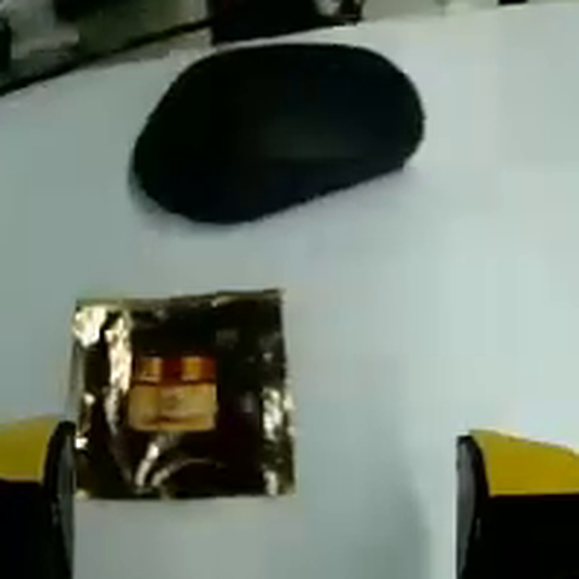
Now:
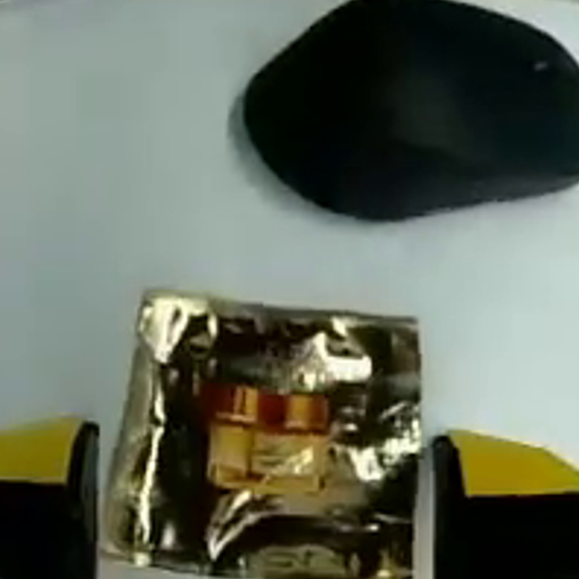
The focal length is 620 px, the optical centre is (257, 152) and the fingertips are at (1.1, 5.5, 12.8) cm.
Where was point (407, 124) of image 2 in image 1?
[256, 144]
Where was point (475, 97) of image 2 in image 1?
[310, 112]
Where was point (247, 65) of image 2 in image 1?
[136, 128]
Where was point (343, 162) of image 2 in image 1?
[204, 183]
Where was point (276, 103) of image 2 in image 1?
[152, 152]
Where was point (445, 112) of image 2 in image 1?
[287, 128]
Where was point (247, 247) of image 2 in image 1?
[146, 260]
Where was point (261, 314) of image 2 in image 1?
[162, 306]
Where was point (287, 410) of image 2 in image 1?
[183, 369]
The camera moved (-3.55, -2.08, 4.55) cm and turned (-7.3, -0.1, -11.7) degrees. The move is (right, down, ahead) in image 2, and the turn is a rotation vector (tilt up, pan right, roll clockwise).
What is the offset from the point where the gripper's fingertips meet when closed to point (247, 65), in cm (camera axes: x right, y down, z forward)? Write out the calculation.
In image 1: (136, 128)
Lens distortion: small
Corrected for the turn = (136, 128) rotated by (7.3, 0.1, 11.7) degrees = (151, 24)
Parallax in x = 151 − 247 = -96 px
Pixels from centre = 151 − 257 = -106 px
Depth = (focal length × move right − pixels from centre × move ahead) ÷ parallax = (620 × (-3.55) − (-106) × 4.55) ÷ (-96) = (-2201 − (-482.3)) ÷ (-96) = -1718.7 ÷ (-96) = 17.9 cm
Right of the camera = (x − centre x) × depth ÷ focal length = (247 − 257) × 17.9 ÷ 620 = -0.3 cm
Down from the camera = (y − centre y) × depth ÷ focal length = (65 − 152) × 17.9 ÷ 620 = -2.5 cm
From the fingertips = (right, down, depth) − fingertips = (-0.3, -2.5, 17.9) − (1.1, 5.5, 12.8) = (-1.4, -8.0, 5.1) cm
Is that point where the fingertips would close? no
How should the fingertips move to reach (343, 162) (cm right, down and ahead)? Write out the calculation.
In image 1: (204, 183)
Lens distortion: small
Corrected for the turn = (204, 183) rotated by (7.3, 0.1, 11.7) degrees = (208, 93)
Parallax in x = 208 − 343 = -135 px
Pixels from centre = 208 − 257 = -49 px
Depth = (focal length × move right − pixels from centre × move ahead) ÷ parallax = (620 × (-3.55) − (-49) × 4.55) ÷ (-135) = (-2201 − (-222.95)) ÷ (-135) = -1978.05 ÷ (-135) = 14.7 cm
Right of the camera = (x − centre x) × depth ÷ focal length = (343 − 257) × 14.7 ÷ 620 = 2.0 cm
Down from the camera = (y − centre y) × depth ÷ focal length = (162 − 152) × 14.7 ÷ 620 = 0.2 cm
From the fingertips = (right, down, depth) − fingertips = (2.0, 0.2, 14.7) − (1.1, 5.5, 12.8) = (0.9, -5.3, 1.9) cm
Is that point where the fingertips would close? no
